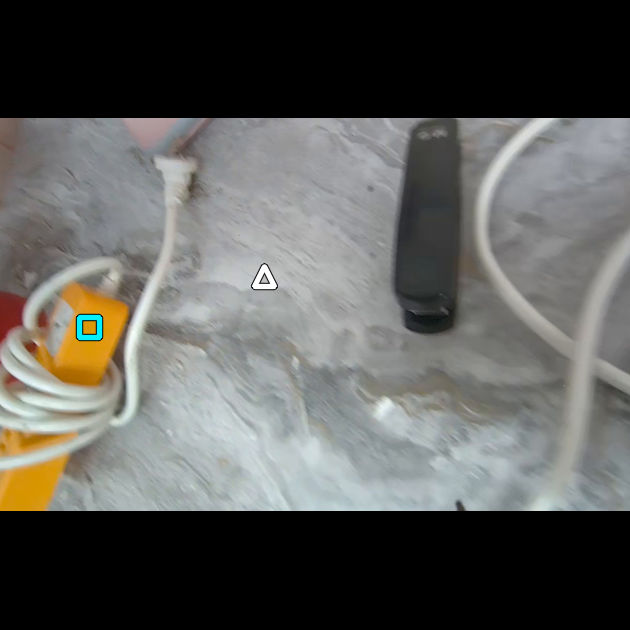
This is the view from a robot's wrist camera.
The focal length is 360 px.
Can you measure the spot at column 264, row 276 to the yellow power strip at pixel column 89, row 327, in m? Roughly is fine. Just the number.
0.13
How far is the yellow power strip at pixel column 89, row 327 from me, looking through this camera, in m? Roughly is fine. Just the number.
0.25
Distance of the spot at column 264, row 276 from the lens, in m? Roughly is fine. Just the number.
0.26
